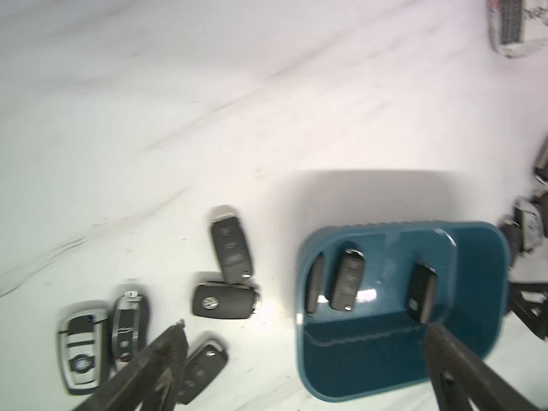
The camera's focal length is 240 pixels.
Question: Need the vertical delta between the gripper's pointing axis and the shallow dark teal plastic tub @ column 359, row 350 in end-effector coordinates. [cm] Answer in JSON. Use signs: + is up.
Answer: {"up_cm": -18.7}

Question: Compute the lateral displacement of the slim black key @ column 229, row 241 from the center of the fingertips. [cm] Answer in JSON. Use signs: + is right.
Answer: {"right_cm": -6.8}

Question: Which way is the shallow dark teal plastic tub @ column 359, row 350 from the fingertips, left or right, and how far, in cm? Answer in JSON. Count right as positive.
Answer: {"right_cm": 7.2}

Question: Along the approach axis, how far is the slim black key @ column 229, row 241 ahead of the jaws, in cm? Answer in JSON.
Answer: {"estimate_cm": 13.3}

Question: Compute the depth of the shallow dark teal plastic tub @ column 359, row 350 in camera coordinates. [cm] Answer in JSON.
Answer: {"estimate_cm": 28.0}

